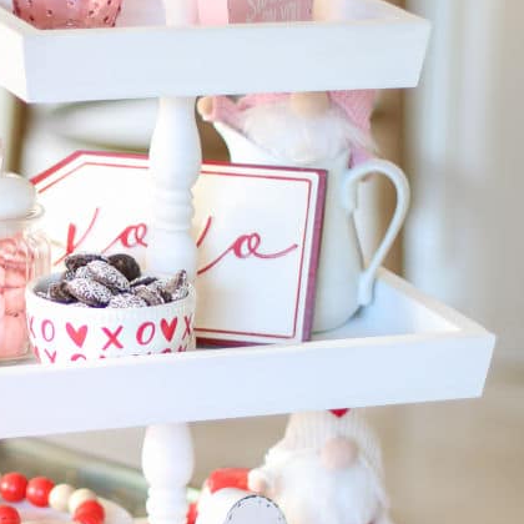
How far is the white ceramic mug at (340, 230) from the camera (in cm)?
234.8
